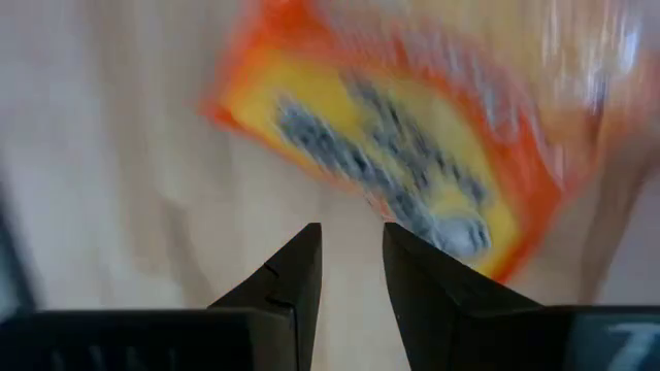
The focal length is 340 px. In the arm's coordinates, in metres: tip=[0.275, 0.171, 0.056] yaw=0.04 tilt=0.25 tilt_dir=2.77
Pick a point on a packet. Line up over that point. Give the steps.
Packet: at (413, 155)
Spot straight below the gripper: (377, 190)
Gap right in the picture ≈ 0.016 m
Gap up in the picture ≈ 0.022 m
Picture right, in the arm's axes = (cos(yaw), sin(yaw)) = (cos(0.04), sin(0.04)) = (0.999, 0.040)
Picture up, in the arm's axes = (-sin(yaw), cos(yaw)) = (-0.040, 0.999)
Move = gap right · picture right + gap up · picture up = 0.016 · (0.999, 0.040) + 0.022 · (-0.040, 0.999) = (0.015, 0.023) m
Target = tip + move = (0.275, 0.171) + (0.015, 0.023) = (0.290, 0.194) m
Distance to move = √(0.015² + 0.023²) = 0.027 m
Already lined up (within 0.02 m)? 0.027 ≥ 0.02, so no
